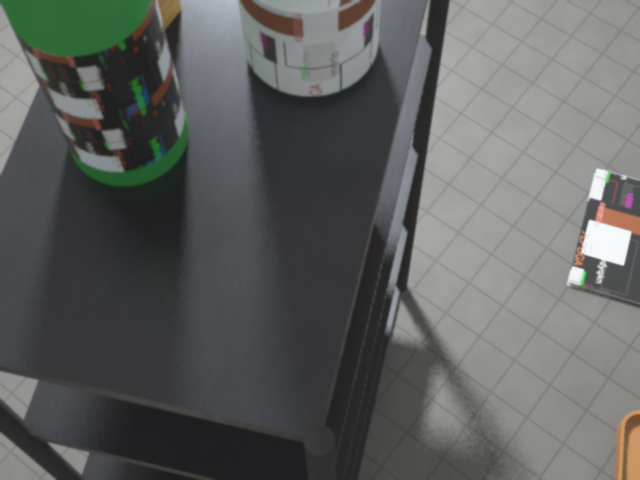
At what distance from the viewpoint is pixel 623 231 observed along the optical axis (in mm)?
1185

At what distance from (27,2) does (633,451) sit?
2.894ft

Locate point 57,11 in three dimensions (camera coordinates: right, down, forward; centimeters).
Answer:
(-10.4, -9.1, 39.5)

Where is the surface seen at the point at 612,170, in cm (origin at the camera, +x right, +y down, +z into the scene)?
(36.2, -8.6, 123.3)

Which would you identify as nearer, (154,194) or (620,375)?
(154,194)

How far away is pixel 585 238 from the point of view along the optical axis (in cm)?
118.2

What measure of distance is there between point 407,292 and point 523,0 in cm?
46.1

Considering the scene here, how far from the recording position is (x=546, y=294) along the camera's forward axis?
1.163m

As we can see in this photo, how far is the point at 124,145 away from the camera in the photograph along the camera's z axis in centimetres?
48.2

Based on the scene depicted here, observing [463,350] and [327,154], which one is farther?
[463,350]

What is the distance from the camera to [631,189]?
47.63 inches

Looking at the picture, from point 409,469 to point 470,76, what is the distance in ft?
1.710

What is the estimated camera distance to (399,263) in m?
1.002

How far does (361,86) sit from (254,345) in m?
0.158

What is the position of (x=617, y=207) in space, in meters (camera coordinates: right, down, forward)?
(0.358, -0.039, 1.199)

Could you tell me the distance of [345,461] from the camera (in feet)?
2.498

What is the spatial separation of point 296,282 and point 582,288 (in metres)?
0.746

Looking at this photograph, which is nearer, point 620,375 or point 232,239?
point 232,239

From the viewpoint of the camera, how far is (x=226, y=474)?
605 mm

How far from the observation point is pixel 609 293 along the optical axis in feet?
3.777

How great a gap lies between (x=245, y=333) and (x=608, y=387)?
73.7 centimetres
